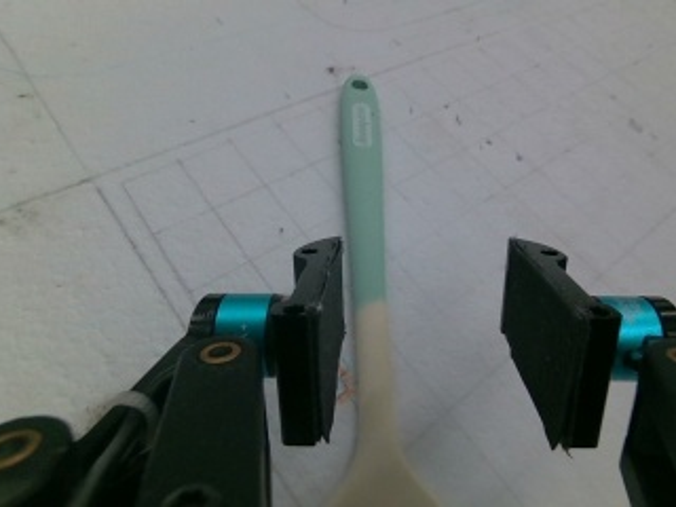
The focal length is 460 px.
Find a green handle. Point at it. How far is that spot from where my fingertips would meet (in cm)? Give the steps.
Where the fingertips would meet: pixel (419, 283), depth ≈ 11.4 cm
Green handle: pixel (360, 110), depth ≈ 18.8 cm
Forward = object depth − fingertip depth = 18.8 − 11.4 = 7.4 cm
Right of the fingertips ≈ -1.8 cm
Down from the fingertips ≈ -6.6 cm
Straight-line distance = √(forward² + right² + down²) = √(7.4² + (-1.8)² + (-6.6)²) = 10.1 cm
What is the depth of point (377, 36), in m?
0.223
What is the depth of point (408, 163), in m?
0.179
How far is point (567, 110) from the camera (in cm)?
21.8
